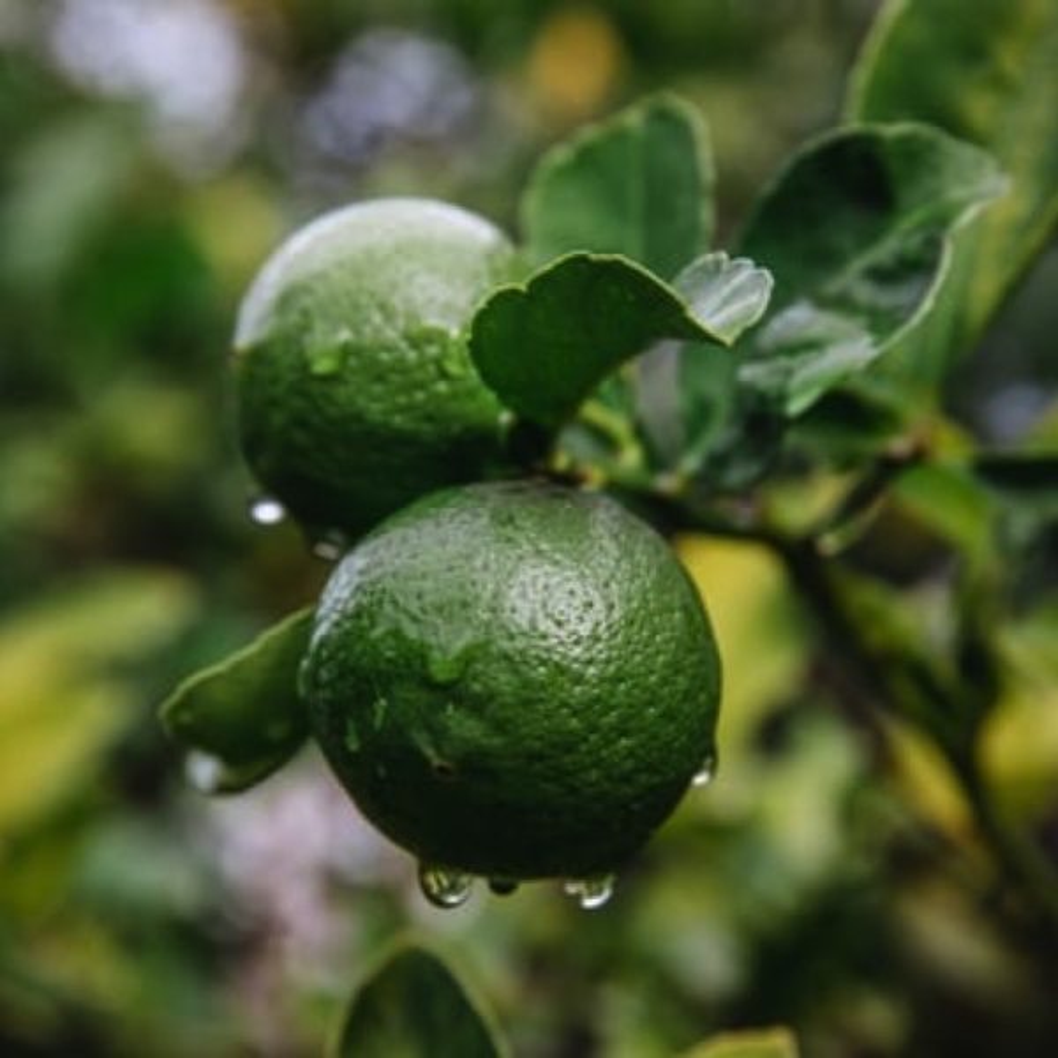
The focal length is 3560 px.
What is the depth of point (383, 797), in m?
0.43
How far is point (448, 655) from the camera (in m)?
0.43
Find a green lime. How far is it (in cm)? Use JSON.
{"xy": [514, 683], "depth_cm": 42.9}
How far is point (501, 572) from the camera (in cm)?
43.2
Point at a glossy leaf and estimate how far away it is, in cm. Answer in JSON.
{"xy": [602, 325], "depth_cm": 44.1}
